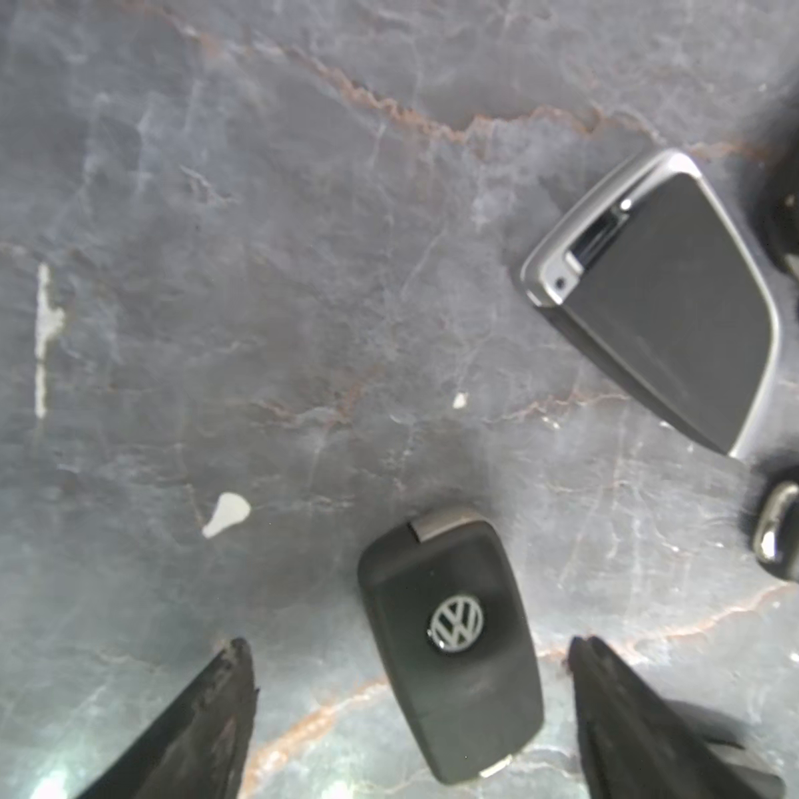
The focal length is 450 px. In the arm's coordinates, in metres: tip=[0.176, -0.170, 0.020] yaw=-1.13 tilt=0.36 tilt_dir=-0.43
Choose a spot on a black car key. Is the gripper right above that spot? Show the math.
Black car key: pixel (436, 578)
Going straight down, the gripper lands at: (410, 653)
Offset right in the image ≈ 0.006 m
Offset up in the image ≈ 0.016 m
Image right, in the arm's axes = (cos(yaw), sin(yaw)) = (cos(-1.13), sin(-1.13)) = (0.427, -0.904)
Image up, in the arm's axes = (-sin(yaw), cos(yaw)) = (0.904, 0.427)
Move = offset right × image right + offset up × image up = 0.006 × (0.427, -0.904) + 0.016 × (0.904, 0.427) = (0.017, 0.001) m
New position = tip + move = (0.176, -0.170) + (0.017, 0.001) = (0.193, -0.169) m
Distance to move = √(0.017² + 0.001²) = 0.017 m
Lined up (within 0.02 m)? 0.017 < 0.02, so yes
